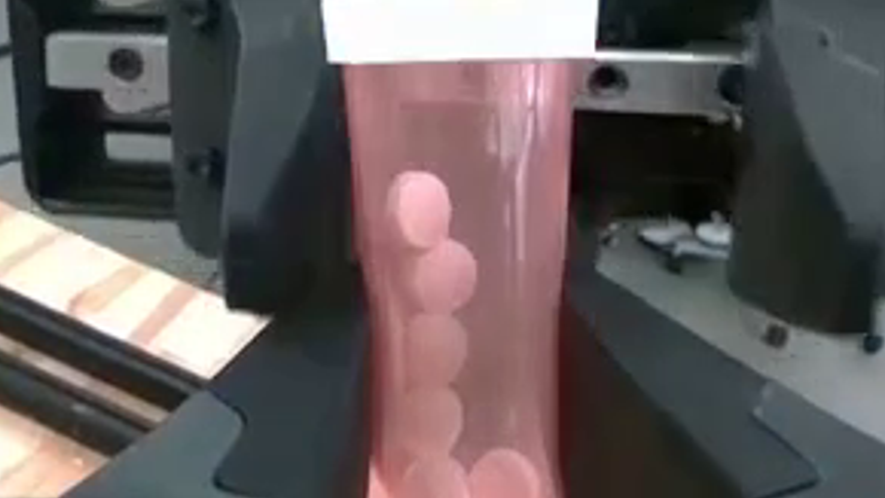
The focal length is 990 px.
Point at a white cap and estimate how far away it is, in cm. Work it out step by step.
Location: (456, 19)
Opposite edges: (325, 24), (596, 18)
Size in pixels = sqrt((596 - 325)^2 + (24 - 18)^2) = 271 px
Physical size: about 2.5 cm
Depth = focal length * physical size / size in pixels = 990 * 2.5 / 271 = 9.1 cm
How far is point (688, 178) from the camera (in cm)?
16.2
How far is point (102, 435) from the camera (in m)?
0.55
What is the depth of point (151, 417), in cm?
57.9
